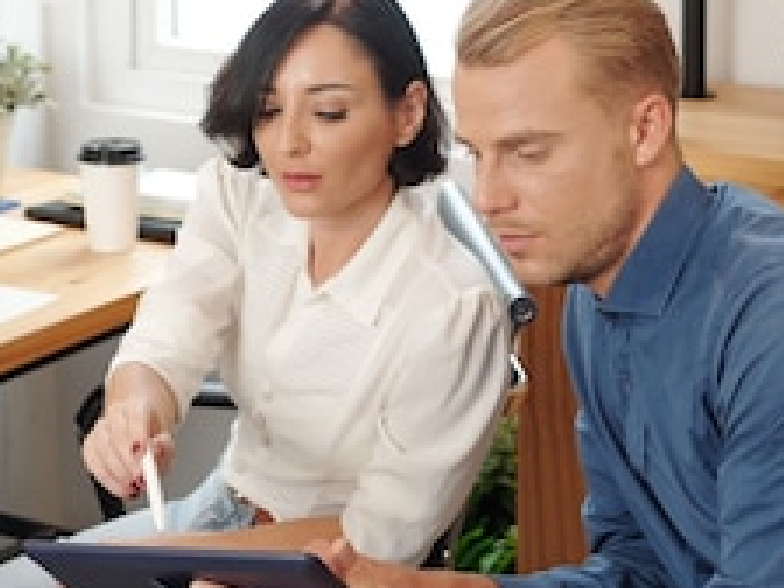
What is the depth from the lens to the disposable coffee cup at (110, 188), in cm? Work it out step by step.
Edges: (110, 136), (110, 254)
True span across the view: about 15.2 cm
Apparent span = 254 - 136 = 118 px
Focal length: about 2320 px
Depth = focal length * true span / apparent span = 2320 * 15.2 / 118 = 298.8 cm
